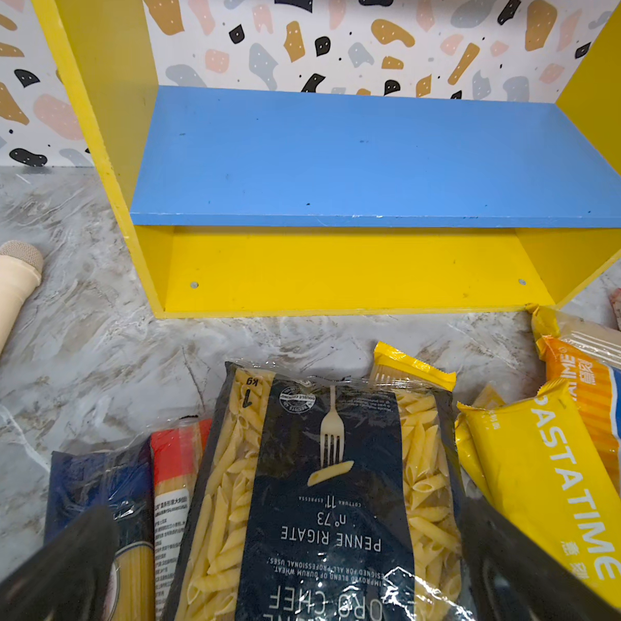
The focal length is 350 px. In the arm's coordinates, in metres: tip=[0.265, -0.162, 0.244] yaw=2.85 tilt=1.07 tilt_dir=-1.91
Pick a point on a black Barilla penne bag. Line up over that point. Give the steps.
Black Barilla penne bag: at (335, 511)
Going straight down, the gripper lands at: (262, 561)
Error right in the picture ~ 0.048 m
Error up in the picture ~ 0.027 m
Picture right, in the arm's axes = (cos(yaw), sin(yaw)) = (cos(2.85), sin(2.85)) = (-0.958, 0.287)
Picture up, in the arm's axes = (-sin(yaw), cos(yaw)) = (-0.287, -0.958)
Move = error right * picture right + error up * picture up = 0.048 * (-0.958, 0.287) + 0.027 * (-0.287, -0.958) = (-0.054, -0.012) m
Target = tip + move = (0.265, -0.162) + (-0.054, -0.012) = (0.211, -0.174) m
Length of the move = sqrt((-0.054)**2 + (-0.012)**2) = 0.055 m
Lined up before the move (within 0.02 m)? 0.055 >= 0.02, so no
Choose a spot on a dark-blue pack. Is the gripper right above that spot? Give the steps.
Dark-blue pack: at (100, 485)
Going straight down, the gripper lands at: (262, 561)
Error right in the picture ~ -0.133 m
Error up in the picture ~ 0.052 m
Picture right, in the arm's axes = (cos(yaw), sin(yaw)) = (cos(2.85), sin(2.85)) = (-0.958, 0.287)
Picture up, in the arm's axes = (-sin(yaw), cos(yaw)) = (-0.287, -0.958)
Move = error right * picture right + error up * picture up = -0.133 * (-0.958, 0.287) + 0.052 * (-0.287, -0.958) = (0.112, -0.088) m
Target = tip + move = (0.265, -0.162) + (0.112, -0.088) = (0.377, -0.250) m
Length of the move = sqrt(0.112**2 + (-0.088)**2) = 0.142 m
Lined up (within 0.02 m)? 0.142 >= 0.02, so no
